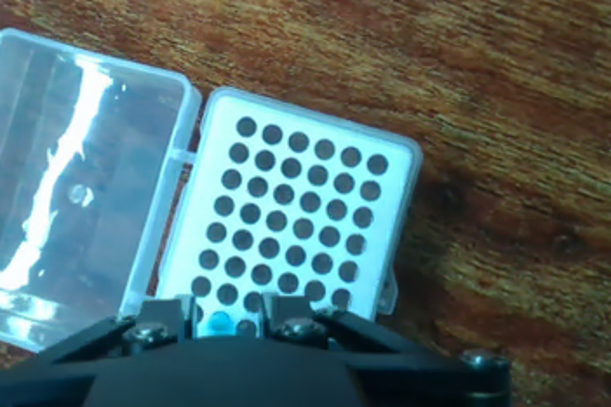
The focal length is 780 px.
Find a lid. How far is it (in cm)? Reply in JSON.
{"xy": [37, 266], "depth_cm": 35.2}
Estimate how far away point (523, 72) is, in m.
0.360
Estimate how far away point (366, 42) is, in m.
0.362
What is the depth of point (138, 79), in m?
0.358
